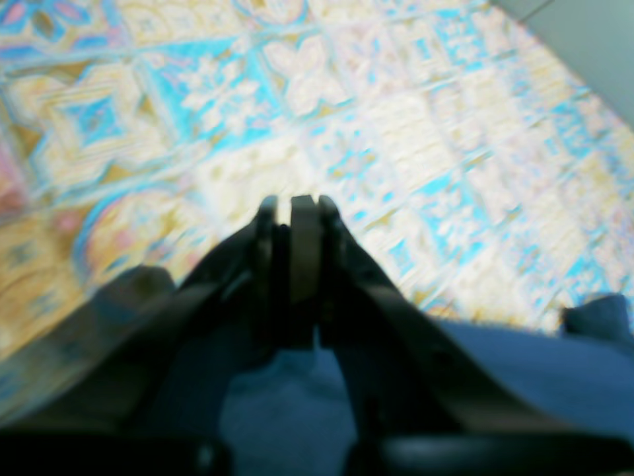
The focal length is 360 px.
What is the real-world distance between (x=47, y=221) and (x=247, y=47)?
197 mm

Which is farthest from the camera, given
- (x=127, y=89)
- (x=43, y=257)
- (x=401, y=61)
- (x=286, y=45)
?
(x=401, y=61)

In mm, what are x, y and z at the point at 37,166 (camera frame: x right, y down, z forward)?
(-154, -39, 189)

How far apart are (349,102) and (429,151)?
99 millimetres

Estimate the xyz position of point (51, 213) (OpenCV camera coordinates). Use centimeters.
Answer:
(-14.5, -1.3, 18.7)

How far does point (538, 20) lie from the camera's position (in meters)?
0.55

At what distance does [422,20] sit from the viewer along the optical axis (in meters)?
0.43

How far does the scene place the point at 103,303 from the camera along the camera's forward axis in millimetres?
188

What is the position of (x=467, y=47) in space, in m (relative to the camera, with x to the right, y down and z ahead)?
(0.188, -0.239, 0.463)

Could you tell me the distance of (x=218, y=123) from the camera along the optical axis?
0.831 feet

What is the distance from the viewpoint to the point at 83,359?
177mm

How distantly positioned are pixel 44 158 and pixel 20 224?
40 mm

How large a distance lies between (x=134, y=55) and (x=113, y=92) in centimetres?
3.3

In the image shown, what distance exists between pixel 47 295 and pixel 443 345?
0.642 ft

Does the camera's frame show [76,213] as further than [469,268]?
No

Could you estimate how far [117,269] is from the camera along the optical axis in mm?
196

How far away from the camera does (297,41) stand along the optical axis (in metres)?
0.32

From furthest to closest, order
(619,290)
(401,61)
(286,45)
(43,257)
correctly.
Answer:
1. (619,290)
2. (401,61)
3. (286,45)
4. (43,257)

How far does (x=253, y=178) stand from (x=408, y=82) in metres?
0.22

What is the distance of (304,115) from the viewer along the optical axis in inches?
11.69

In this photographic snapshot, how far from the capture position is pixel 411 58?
0.40 metres

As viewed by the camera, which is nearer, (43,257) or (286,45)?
(43,257)
